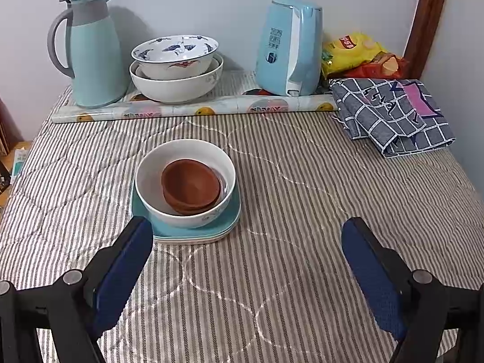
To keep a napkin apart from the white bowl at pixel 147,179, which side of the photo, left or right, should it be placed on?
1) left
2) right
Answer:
2
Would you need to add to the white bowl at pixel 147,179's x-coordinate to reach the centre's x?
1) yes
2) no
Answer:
1
